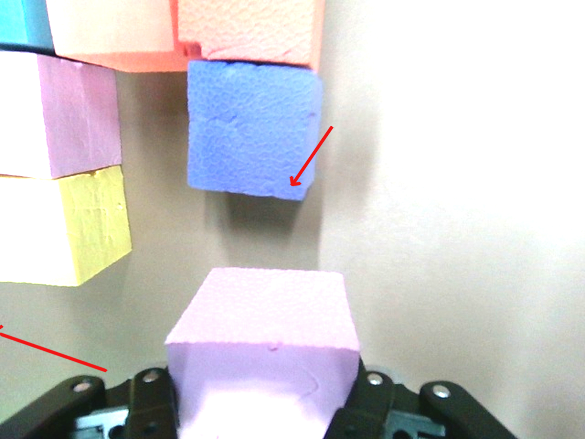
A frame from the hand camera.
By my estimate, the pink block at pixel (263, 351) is 4in from the camera.
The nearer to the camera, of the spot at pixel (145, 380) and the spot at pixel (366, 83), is the spot at pixel (145, 380).
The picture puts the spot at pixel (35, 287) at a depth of 11in.
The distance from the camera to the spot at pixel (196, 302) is 5in.
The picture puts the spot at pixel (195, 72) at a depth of 6in.
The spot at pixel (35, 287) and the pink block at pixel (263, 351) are 10in apart.
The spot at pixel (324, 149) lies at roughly 9in from the camera.
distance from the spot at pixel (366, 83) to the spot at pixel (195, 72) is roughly 4in
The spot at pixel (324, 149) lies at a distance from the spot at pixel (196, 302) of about 5in.
